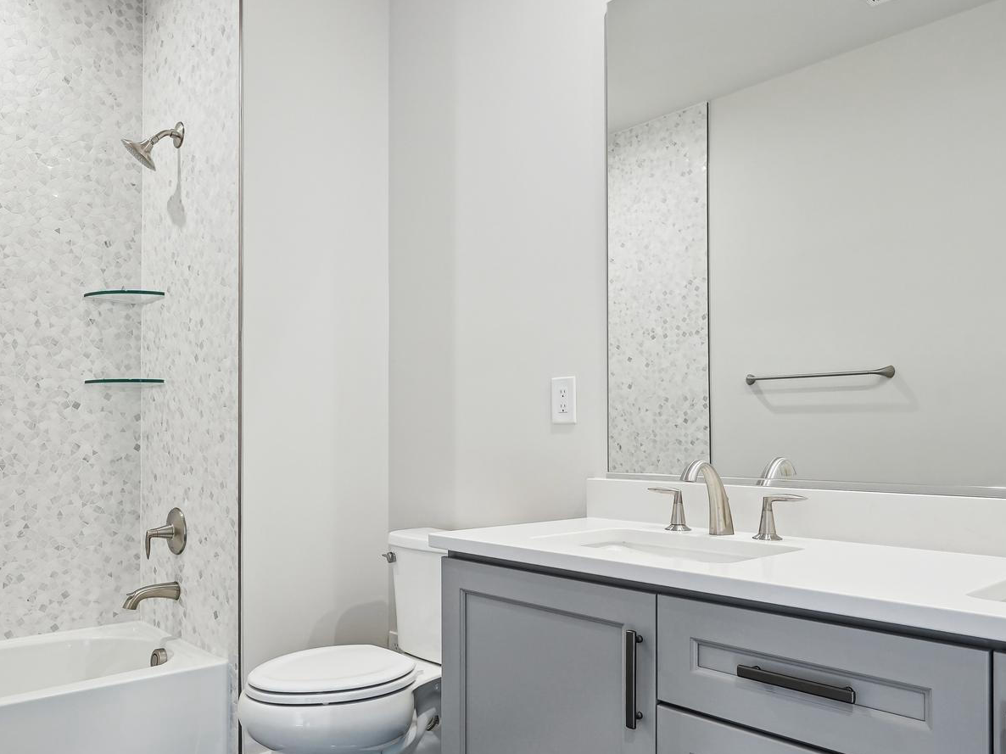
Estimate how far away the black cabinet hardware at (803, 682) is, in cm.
106.9
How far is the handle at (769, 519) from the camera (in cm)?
156.0
